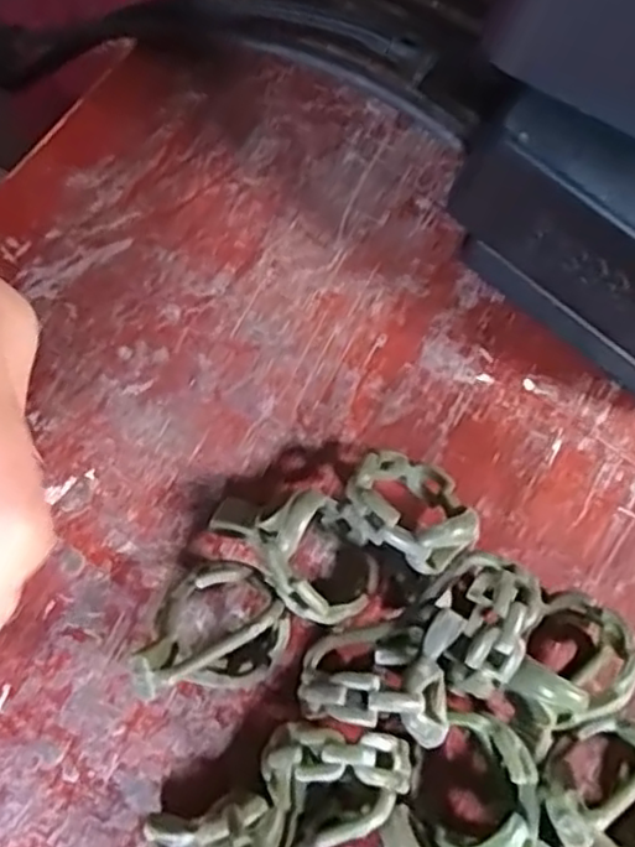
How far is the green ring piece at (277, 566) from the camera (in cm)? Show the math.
Edges: (226, 499), (348, 620)
Real size ≈ 3.5 cm
Apparent size = sqrt((348 - 226)^2 + (620 - 499)^2) = 172 px
Focal length ≈ 810 px
Depth = focal length * real size / apparent size = 810 * 3.5 / 172 = 16.5 cm
